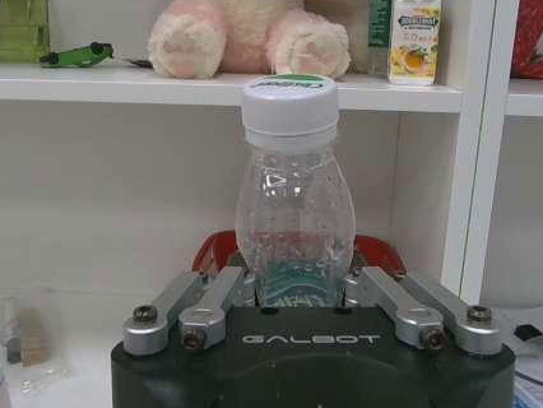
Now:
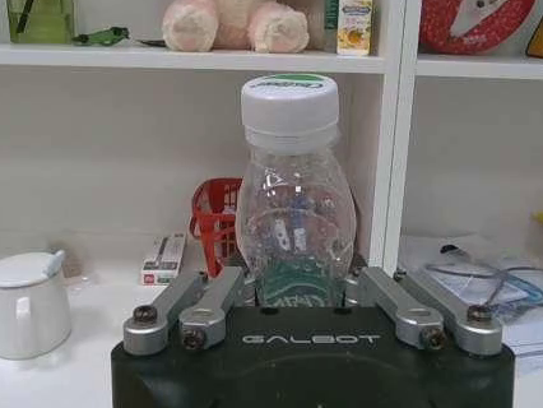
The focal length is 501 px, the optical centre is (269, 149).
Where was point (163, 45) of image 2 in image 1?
[152, 68]
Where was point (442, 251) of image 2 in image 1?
[519, 336]
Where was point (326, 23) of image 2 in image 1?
[372, 39]
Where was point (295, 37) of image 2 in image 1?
[331, 59]
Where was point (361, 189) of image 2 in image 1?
[416, 260]
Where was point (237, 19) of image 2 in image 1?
[252, 34]
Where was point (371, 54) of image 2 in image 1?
[437, 83]
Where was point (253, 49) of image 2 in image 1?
[272, 73]
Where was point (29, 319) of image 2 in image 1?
out of view
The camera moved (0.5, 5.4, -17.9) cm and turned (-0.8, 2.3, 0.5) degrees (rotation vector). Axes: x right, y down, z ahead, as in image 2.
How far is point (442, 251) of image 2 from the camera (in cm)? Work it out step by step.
Same point in image 1: (519, 336)
Lens distortion: small
Without the rotation = (519, 336) rotated by (0.8, -2.3, -0.5) degrees = (495, 323)
Parallax in y = 323 − 251 = 72 px
Pixels from centre = 323 − 149 = 174 px
Depth = (focal length × move down − pixels from centre × move ahead) ÷ parallax = (501 × 5.4 − 174 × (-17.9)) ÷ 72 = (2705.4 − (-3114.6)) ÷ 72 = 5820 ÷ 72 = 80.8 cm
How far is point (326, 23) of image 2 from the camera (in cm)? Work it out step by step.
Same point in image 1: (372, 39)
Lens distortion: small
Without the rotation = (372, 39) rotated by (0.8, -2.3, -0.5) degrees = (351, 32)
Parallax in x = 351 − 326 = 25 px
Pixels from centre = 351 − 269 = 82 px
Depth = (focal length × move right − pixels from centre × move ahead) ÷ parallax = (501 × 0.5 − 82 × (-17.9)) ÷ 25 = (250.5 − (-1467.8)) ÷ 25 = 1718.3 ÷ 25 = 68.7 cm
